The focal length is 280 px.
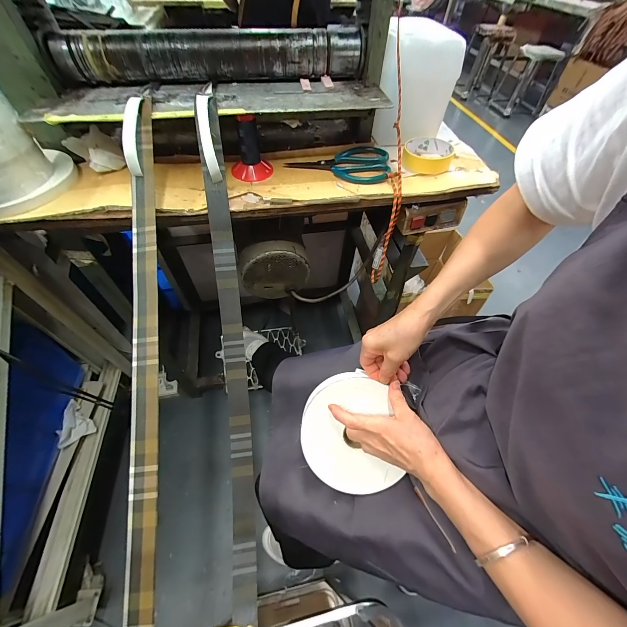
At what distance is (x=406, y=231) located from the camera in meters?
0.488

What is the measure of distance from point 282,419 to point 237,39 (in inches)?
24.42

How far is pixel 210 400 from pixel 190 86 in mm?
945

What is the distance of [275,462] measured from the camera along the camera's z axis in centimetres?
50.1

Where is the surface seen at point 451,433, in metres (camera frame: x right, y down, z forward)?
(0.157, 0.137, 0.317)

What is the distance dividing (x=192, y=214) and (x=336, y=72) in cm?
33.3

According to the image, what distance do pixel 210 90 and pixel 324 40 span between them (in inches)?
7.63

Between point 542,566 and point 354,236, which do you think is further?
point 354,236

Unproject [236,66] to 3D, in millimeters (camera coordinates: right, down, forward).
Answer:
(-118, -379, 425)

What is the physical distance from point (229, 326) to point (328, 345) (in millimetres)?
928

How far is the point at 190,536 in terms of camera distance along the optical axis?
0.817 m

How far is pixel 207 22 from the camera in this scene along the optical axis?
1.417m

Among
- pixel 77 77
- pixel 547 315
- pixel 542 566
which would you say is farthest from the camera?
pixel 77 77

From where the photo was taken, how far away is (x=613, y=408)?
153 millimetres

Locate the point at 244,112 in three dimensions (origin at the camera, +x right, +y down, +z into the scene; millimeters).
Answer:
(-96, -282, 389)

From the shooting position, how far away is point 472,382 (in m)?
0.320

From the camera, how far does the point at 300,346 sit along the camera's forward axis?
1047 mm

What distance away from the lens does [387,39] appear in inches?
15.95

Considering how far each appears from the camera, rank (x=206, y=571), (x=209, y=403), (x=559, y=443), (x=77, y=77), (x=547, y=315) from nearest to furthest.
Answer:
1. (x=559, y=443)
2. (x=547, y=315)
3. (x=77, y=77)
4. (x=206, y=571)
5. (x=209, y=403)

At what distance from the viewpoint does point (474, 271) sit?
0.329m

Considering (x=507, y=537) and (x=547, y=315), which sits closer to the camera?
(x=547, y=315)

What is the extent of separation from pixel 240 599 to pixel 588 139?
0.601 meters

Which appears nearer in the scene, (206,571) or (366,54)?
(366,54)
